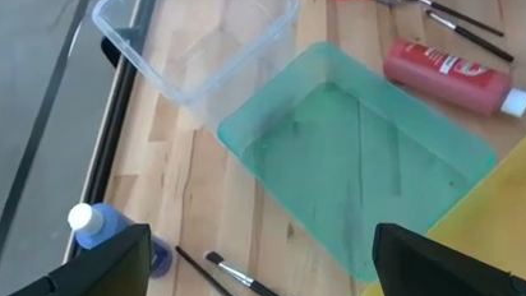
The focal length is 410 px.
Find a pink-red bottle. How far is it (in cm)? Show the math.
Position in the image: (471, 86)
Opposite edges: (450, 101), (465, 60)
Apparent span = √((465 - 450)² + (101 - 60)²) = 44 px
Actual span ≈ 4.8 cm
Distance from the camera = focal length × actual span / apparent span = 410 × 4.8 / 44 = 44.7 cm
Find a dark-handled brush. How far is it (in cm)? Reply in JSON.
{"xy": [213, 257], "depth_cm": 50.7}
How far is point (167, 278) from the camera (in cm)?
52.0
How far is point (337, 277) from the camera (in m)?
0.46
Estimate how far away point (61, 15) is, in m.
2.41
